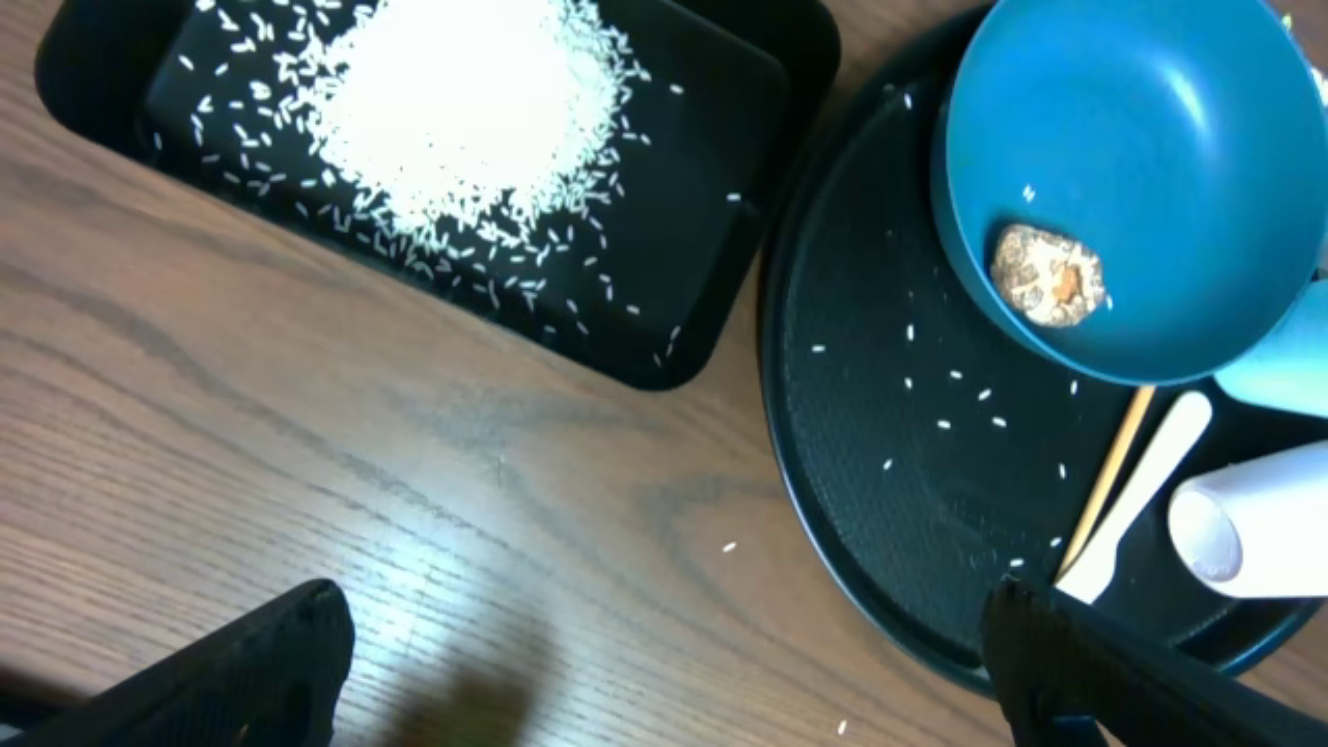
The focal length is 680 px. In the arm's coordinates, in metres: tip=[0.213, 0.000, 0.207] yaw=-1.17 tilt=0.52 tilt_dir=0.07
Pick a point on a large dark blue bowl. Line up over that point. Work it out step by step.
Large dark blue bowl: pixel (1131, 115)
Where the gripper would land: (580, 461)
Gap right in the picture ≈ 0.281 m
Gap up in the picture ≈ 0.179 m
Picture right, in the arm's axes = (cos(yaw), sin(yaw)) = (cos(-1.17), sin(-1.17)) = (0.390, -0.921)
Picture up, in the arm's axes = (-sin(yaw), cos(yaw)) = (0.921, 0.390)
Move = gap right × picture right + gap up × picture up = 0.281 × (0.390, -0.921) + 0.179 × (0.921, 0.390) = (0.274, -0.189) m
Goal = tip + move = (0.213, 0.000) + (0.274, -0.189) = (0.487, -0.189) m
Length of the move = √(0.274² + (-0.189)²) = 0.333 m
Lined up to begin with (within 0.02 m)? 0.333 ≥ 0.02, so no
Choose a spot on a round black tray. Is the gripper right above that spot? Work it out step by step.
Round black tray: pixel (934, 505)
Where the gripper would land: (580, 461)
Gap right in the picture ≈ 0.175 m
Gap up in the picture ≈ -0.022 m
Picture right, in the arm's axes = (cos(yaw), sin(yaw)) = (cos(-1.17), sin(-1.17)) = (0.390, -0.921)
Picture up, in the arm's axes = (-sin(yaw), cos(yaw)) = (0.921, 0.390)
Move = gap right × picture right + gap up × picture up = 0.175 × (0.390, -0.921) + (-0.022) × (0.921, 0.390) = (0.048, -0.170) m
Goal = tip + move = (0.213, 0.000) + (0.048, -0.170) = (0.261, -0.170) m
Length of the move = √(0.048² + (-0.170)²) = 0.177 m
Lined up (within 0.02 m)? 0.177 ≥ 0.02, so no
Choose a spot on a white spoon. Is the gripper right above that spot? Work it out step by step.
White spoon: pixel (1086, 579)
Where the gripper would land: (580, 461)
Gap right in the picture ≈ 0.257 m
Gap up in the picture ≈ -0.061 m
Picture right, in the arm's axes = (cos(yaw), sin(yaw)) = (cos(-1.17), sin(-1.17)) = (0.390, -0.921)
Picture up, in the arm's axes = (-sin(yaw), cos(yaw)) = (0.921, 0.390)
Move = gap right × picture right + gap up × picture up = 0.257 × (0.390, -0.921) + (-0.061) × (0.921, 0.390) = (0.044, -0.260) m
Goal = tip + move = (0.213, 0.000) + (0.044, -0.260) = (0.257, -0.260) m
Length of the move = √(0.044² + (-0.260)²) = 0.264 m
Lined up (within 0.02 m)? 0.264 ≥ 0.02, so no
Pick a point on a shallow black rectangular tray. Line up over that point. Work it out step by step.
Shallow black rectangular tray: pixel (743, 59)
Where the gripper would land: (580, 461)
Gap right in the picture ≈ 0.074 m
Gap up in the picture ≈ 0.192 m
Picture right, in the arm's axes = (cos(yaw), sin(yaw)) = (cos(-1.17), sin(-1.17)) = (0.390, -0.921)
Picture up, in the arm's axes = (-sin(yaw), cos(yaw)) = (0.921, 0.390)
Move = gap right × picture right + gap up × picture up = 0.074 × (0.390, -0.921) + 0.192 × (0.921, 0.390) = (0.206, 0.007) m
Goal = tip + move = (0.213, 0.000) + (0.206, 0.007) = (0.419, 0.007) m
Length of the move = √(0.206² + 0.007²) = 0.206 m
Lined up to begin with (within 0.02 m)? 0.206 ≥ 0.02, so no
